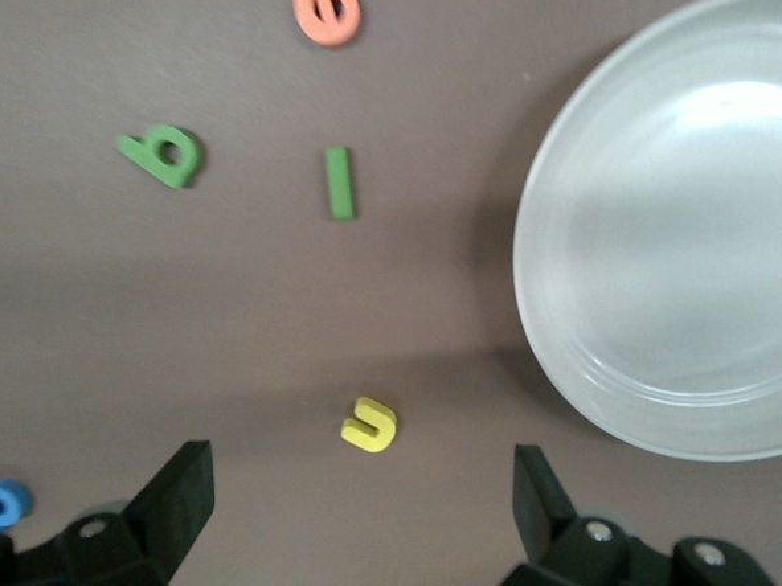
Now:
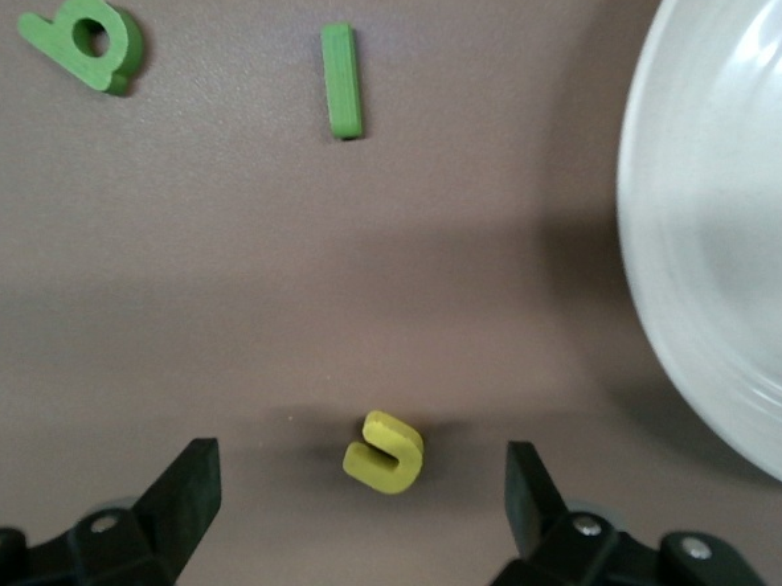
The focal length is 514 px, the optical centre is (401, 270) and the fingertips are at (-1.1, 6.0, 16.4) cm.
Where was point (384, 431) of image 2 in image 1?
[369, 411]
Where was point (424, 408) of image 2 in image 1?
[392, 381]
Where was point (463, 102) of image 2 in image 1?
[422, 196]
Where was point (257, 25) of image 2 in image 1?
[282, 146]
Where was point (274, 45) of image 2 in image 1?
[294, 160]
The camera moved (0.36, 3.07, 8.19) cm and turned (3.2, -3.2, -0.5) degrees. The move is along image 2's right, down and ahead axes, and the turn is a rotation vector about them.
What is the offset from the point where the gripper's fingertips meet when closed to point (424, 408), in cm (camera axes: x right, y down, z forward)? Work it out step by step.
Same point in image 1: (392, 381)
Lens distortion: small
Corrected for the turn = (392, 381) rotated by (-3.2, 3.2, 0.5) degrees = (420, 412)
Disparity in x = 420 − 424 = -4 px, too small to triangulate
Depth by eye ≈ 17.4 cm
Right of the camera = (x − centre x) × depth / focal length = (424 − 401) × 17.4 / 514 = 0.8 cm
Down from the camera = (y − centre y) × depth / focal length = (408 − 270) × 17.4 / 514 = 4.7 cm
Offset = (right, down, depth) − fingertips = (0.8, 4.7, 17.4) − (-1.1, 6.0, 16.4) = (1.9, -1.3, 1.0) cm
Is that point where the fingertips would close? maybe
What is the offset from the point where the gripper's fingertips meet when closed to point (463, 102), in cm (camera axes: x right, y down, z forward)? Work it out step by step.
Same point in image 1: (422, 196)
Lens distortion: small
Corrected for the turn = (422, 196) rotated by (-3.2, 3.2, 0.5) degrees = (451, 225)
Disparity in y = 225 − 102 = 123 px
Pixels from centre = 225 − 270 = -45 px
Depth = (focal length × move down − pixels from centre × move ahead) / disparity = (514 × 3.07 − (-45) × 8.19) / 123 = (1577.98 − (-368.55)) / 123 = 1946.53 / 123 = 15.8 cm
Right of the camera = (x − centre x) × depth / focal length = (463 − 401) × 15.8 / 514 = 1.9 cm
Down from the camera = (y − centre y) × depth / focal length = (102 − 270) × 15.8 / 514 = -5.2 cm
Offset = (right, down, depth) − fingertips = (1.9, -5.2, 15.8) − (-1.1, 6.0, 16.4) = (3.0, -11.2, -0.6) cm
Is that point where the fingertips would close? no
